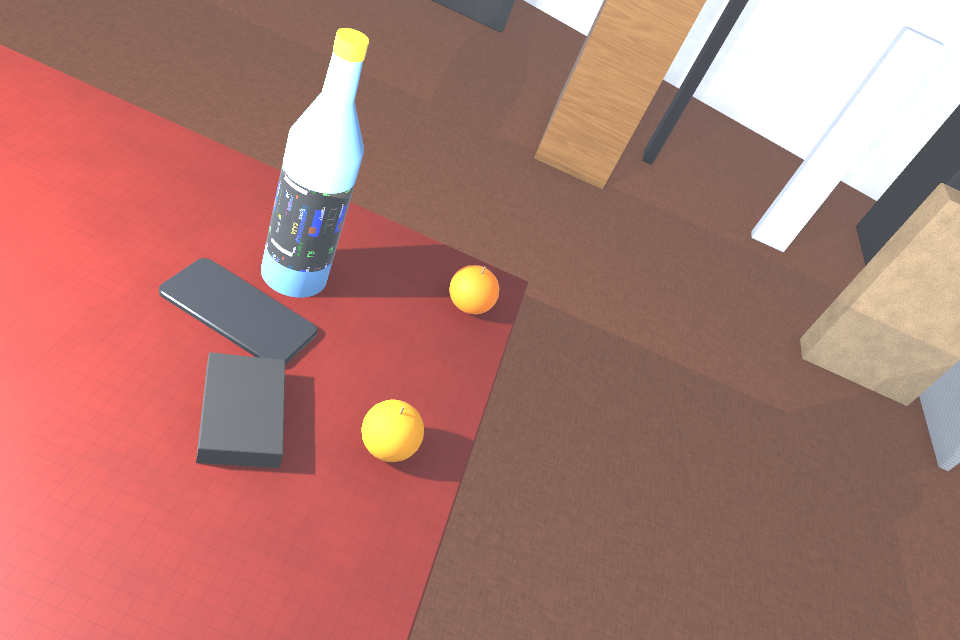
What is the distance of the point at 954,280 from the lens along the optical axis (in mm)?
2188

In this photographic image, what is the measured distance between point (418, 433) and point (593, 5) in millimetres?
3407

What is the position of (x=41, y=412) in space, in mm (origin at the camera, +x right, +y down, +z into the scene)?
(-383, 81, 683)

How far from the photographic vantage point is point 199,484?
0.686 m

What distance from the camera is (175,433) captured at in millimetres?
713

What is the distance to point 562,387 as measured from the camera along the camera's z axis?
6.607ft

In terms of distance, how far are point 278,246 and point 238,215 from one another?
137mm

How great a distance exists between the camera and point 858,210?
344.1 centimetres

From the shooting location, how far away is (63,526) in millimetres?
622

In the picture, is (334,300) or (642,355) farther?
(642,355)

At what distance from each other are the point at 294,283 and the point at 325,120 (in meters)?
0.202

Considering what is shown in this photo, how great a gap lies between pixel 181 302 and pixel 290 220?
141 millimetres

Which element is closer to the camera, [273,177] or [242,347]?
[242,347]

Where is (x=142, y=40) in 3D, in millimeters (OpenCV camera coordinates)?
(-1064, -881, 2463)

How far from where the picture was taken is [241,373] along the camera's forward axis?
755mm

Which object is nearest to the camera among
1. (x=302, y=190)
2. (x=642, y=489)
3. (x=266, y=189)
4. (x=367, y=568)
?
(x=367, y=568)

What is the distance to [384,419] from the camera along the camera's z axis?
738 mm
